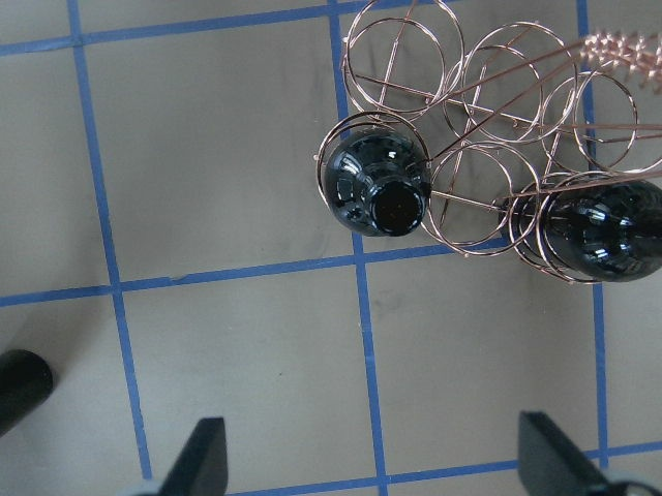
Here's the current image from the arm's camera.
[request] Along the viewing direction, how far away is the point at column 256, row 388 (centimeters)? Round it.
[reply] 49 cm.
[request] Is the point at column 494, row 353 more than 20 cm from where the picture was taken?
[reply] Yes.
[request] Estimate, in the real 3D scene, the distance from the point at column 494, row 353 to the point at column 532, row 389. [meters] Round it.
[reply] 0.06 m.
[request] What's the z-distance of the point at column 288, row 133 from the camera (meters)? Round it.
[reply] 0.46 m.
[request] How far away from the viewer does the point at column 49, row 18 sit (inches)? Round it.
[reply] 17 in.
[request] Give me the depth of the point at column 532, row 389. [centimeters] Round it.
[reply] 49 cm.
